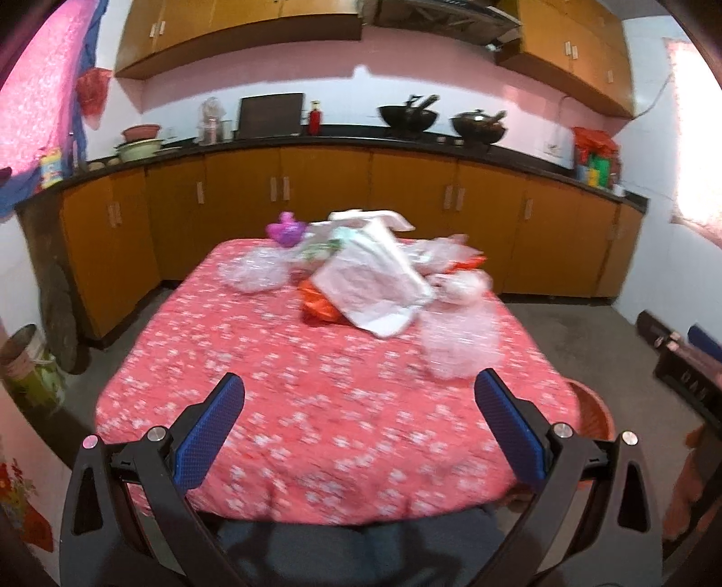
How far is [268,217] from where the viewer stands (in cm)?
118.5

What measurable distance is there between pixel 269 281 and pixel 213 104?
4.902 ft

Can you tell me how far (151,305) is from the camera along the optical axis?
1.218 meters

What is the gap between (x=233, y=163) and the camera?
1055mm

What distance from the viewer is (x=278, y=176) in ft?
3.603

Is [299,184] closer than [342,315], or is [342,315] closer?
[342,315]

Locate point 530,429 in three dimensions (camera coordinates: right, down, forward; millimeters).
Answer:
(55, 44, 70)

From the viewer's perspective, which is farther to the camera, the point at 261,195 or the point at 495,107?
the point at 495,107

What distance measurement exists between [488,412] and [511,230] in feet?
4.521

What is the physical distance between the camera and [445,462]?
19.7cm

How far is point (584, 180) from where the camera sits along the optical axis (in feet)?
4.555

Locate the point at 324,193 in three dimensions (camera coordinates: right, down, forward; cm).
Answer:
(-15.9, -43.3, 114.5)

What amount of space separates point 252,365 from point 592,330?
1764 mm

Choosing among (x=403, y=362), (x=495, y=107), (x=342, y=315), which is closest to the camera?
(x=403, y=362)

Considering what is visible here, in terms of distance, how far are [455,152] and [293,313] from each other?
1062mm

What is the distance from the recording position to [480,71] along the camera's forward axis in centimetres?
126.3

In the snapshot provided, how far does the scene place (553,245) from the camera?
1260 millimetres

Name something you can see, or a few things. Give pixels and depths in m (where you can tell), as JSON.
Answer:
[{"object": "red flowered cloth", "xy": [289, 407], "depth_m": 0.234}, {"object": "paint can", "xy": [32, 366]}, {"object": "white bag", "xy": [375, 280], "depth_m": 0.345}, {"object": "orange bag", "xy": [321, 307], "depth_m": 0.336}]
